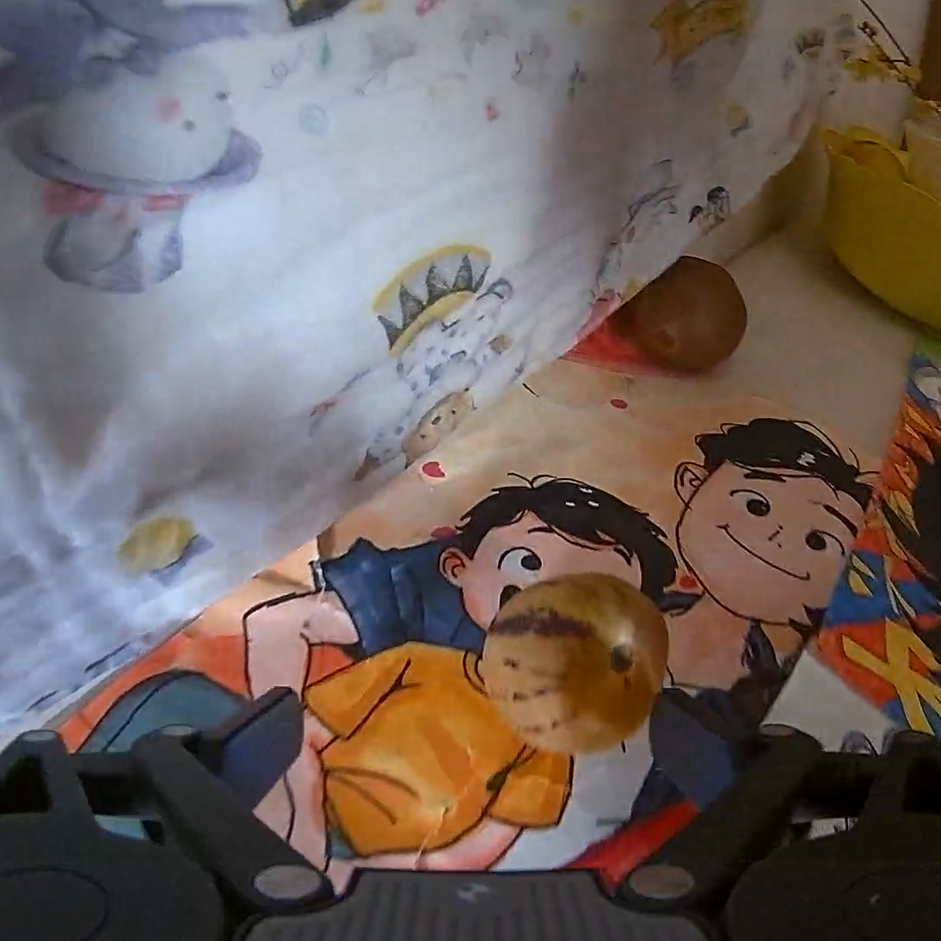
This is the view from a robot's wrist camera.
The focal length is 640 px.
**Question:** From this photo, how wide is the large yellow fruit at pixel (572, 668) in m? A rough figure will do. Leave out the unit.
**Answer:** 0.05

**Question:** how far away is the large yellow fruit at pixel (572, 668) from the camera in this shot
Give it in m. A rough figure will do. Leave out the unit.
**Answer:** 0.15

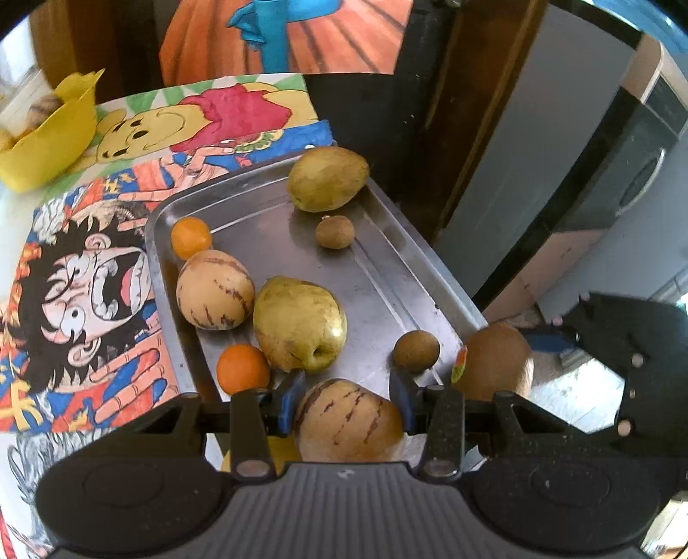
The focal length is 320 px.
**Question:** From this photo, how wide is the small brown fruit at pixel (335, 231) in m? A rough figure will do. Leave out the unit.
**Answer:** 0.03

**Question:** how far away is the metal tray from the camera in this shot
Give it in m. A rough figure will do. Leave out the unit.
**Answer:** 0.24

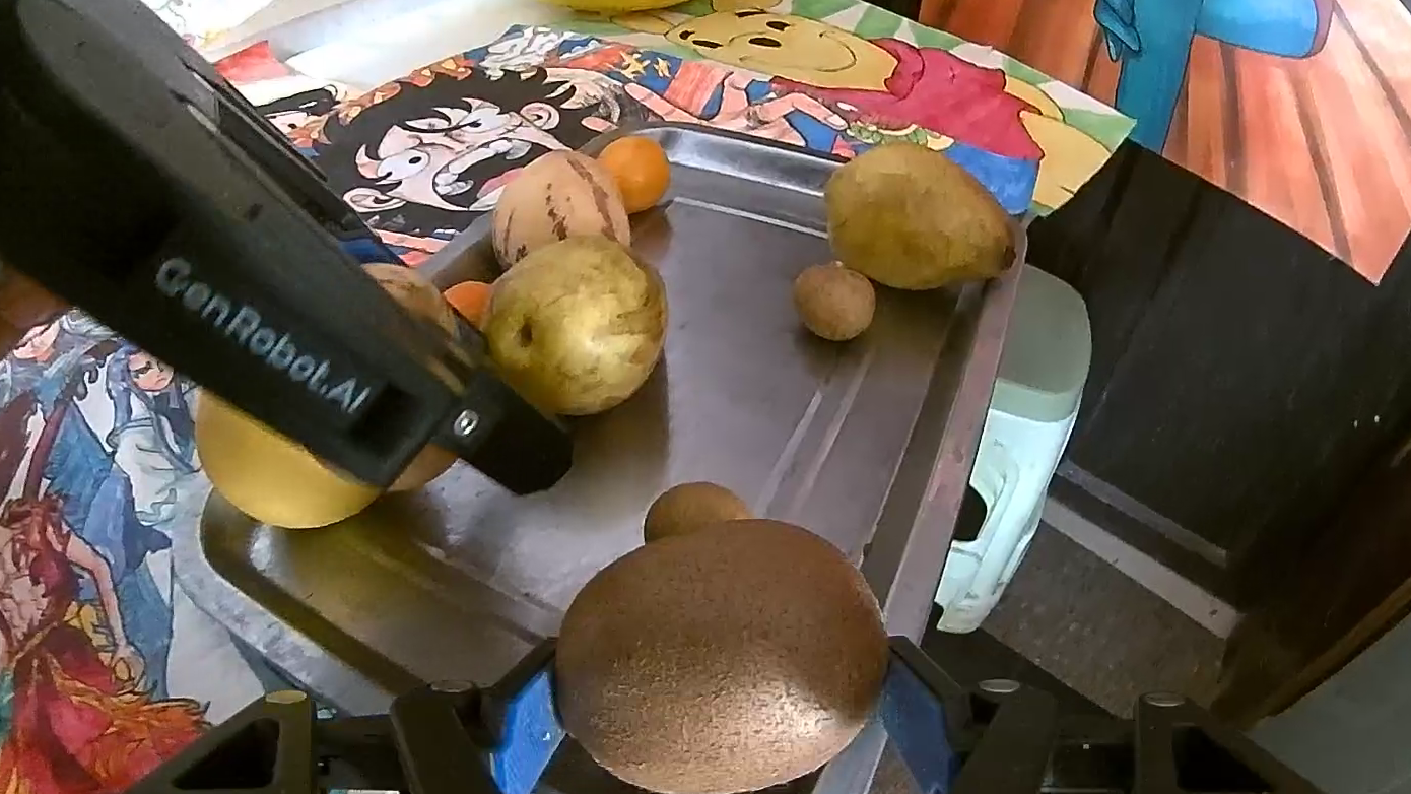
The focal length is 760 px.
**Question:** From this photo, how wide is the brown kiwi at pixel (720, 661) in m? A rough figure will do. Leave out the unit.
**Answer:** 0.06

**Question:** how far away is the brown kiwi at pixel (720, 661) from the camera in this shot
Give it in m. A rough figure will do. Leave out the unit.
**Answer:** 0.11

